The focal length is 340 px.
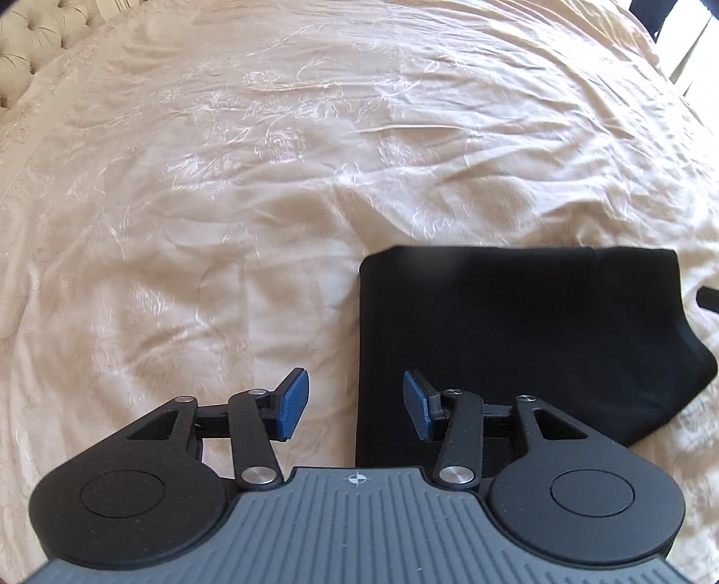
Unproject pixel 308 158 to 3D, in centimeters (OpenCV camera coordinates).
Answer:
(-4.7, -13.3, 29.4)

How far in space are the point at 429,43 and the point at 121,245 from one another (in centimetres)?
50.8

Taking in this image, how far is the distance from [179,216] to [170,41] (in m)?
0.623

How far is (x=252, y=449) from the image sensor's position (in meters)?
0.070

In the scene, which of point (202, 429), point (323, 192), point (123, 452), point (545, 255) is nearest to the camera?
point (123, 452)

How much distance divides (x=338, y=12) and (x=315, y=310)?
64.2 centimetres

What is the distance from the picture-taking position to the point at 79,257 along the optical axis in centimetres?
27.5

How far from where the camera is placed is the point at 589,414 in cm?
19.1

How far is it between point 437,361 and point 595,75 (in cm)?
60.4

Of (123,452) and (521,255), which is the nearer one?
(123,452)

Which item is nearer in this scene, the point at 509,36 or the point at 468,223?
the point at 468,223

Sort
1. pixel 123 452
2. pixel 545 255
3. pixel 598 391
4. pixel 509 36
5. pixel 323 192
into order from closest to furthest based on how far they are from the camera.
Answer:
pixel 123 452 < pixel 598 391 < pixel 545 255 < pixel 323 192 < pixel 509 36

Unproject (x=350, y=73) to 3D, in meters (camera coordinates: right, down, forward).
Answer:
(-0.009, -0.292, 0.362)

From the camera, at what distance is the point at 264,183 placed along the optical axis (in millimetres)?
286

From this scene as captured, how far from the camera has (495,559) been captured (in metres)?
0.037

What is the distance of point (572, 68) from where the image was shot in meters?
0.375

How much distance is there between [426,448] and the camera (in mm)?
196

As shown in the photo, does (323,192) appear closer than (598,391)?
No

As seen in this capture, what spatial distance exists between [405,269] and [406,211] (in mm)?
56

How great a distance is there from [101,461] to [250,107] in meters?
0.409

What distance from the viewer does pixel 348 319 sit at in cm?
23.7

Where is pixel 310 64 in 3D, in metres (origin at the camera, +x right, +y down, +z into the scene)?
(-0.068, -0.333, 0.385)

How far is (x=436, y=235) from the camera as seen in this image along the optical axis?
10.22 inches
